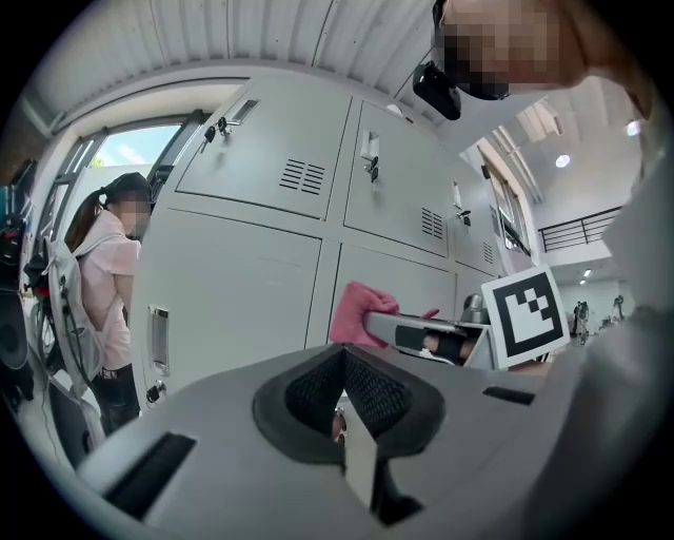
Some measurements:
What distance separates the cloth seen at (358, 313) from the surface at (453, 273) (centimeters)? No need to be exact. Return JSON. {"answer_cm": 29}
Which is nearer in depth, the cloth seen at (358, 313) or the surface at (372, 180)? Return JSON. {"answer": "cloth seen at (358, 313)"}
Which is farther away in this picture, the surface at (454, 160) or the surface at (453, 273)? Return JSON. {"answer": "surface at (454, 160)"}
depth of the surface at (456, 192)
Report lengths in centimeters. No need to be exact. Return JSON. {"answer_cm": 38}
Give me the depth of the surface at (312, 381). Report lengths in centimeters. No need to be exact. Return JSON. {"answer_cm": 7}
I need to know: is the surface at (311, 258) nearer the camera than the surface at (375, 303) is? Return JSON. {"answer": false}
